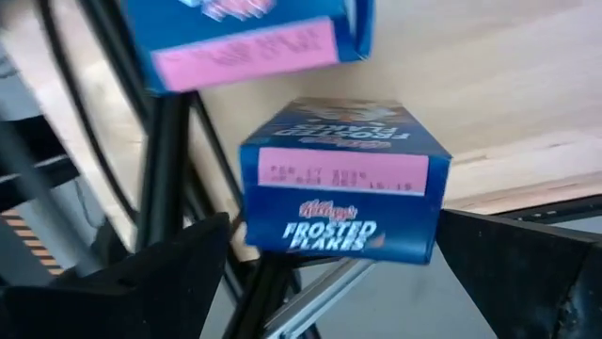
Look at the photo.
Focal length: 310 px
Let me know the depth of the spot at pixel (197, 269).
around 3.2 inches
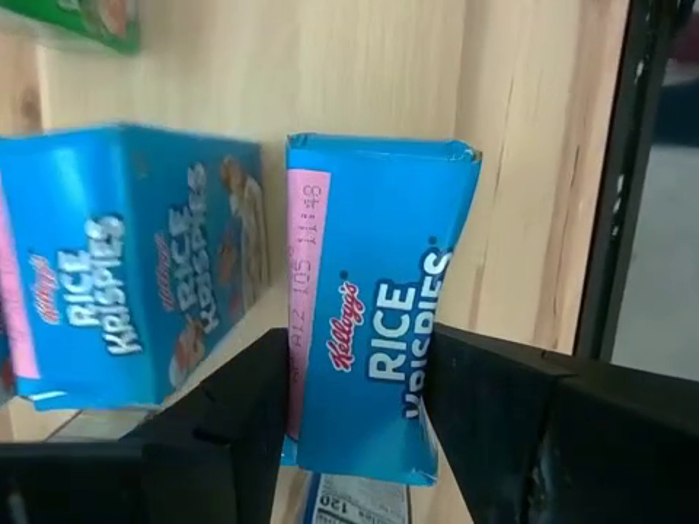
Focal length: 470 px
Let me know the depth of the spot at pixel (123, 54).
around 9.2 inches
